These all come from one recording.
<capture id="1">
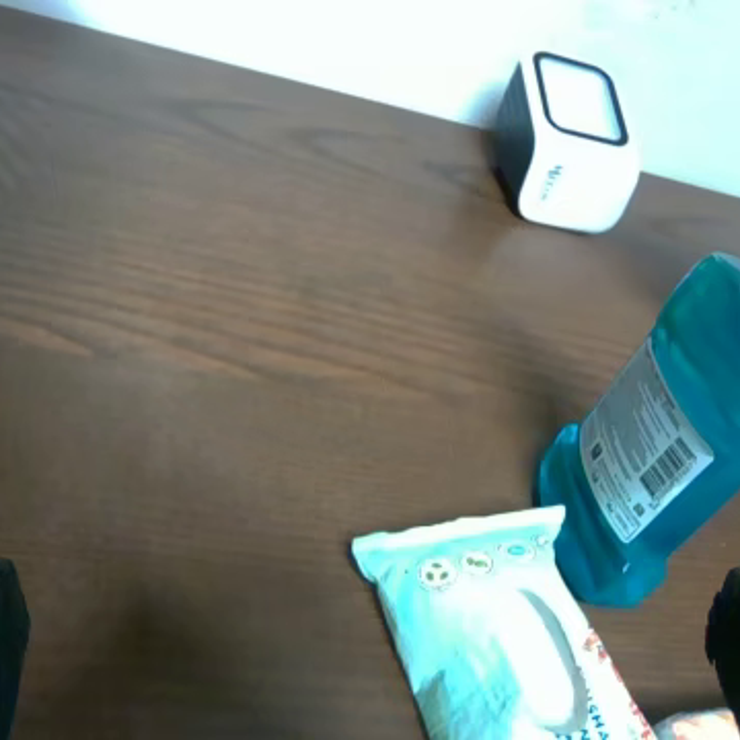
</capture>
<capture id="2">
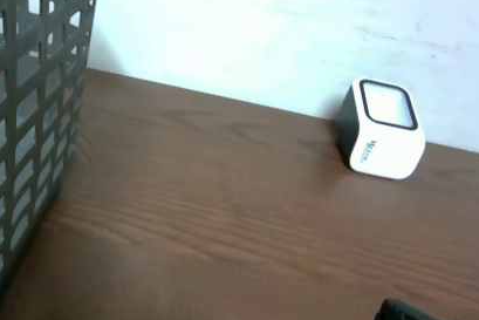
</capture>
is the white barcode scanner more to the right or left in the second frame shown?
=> right
